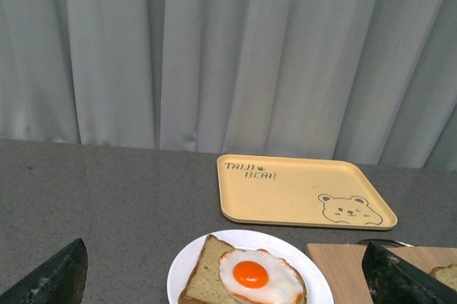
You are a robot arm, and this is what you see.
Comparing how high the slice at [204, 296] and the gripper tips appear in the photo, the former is lower.
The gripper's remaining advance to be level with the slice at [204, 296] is 17.1 cm.
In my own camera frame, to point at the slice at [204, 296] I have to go down.
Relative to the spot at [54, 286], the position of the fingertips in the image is higher.
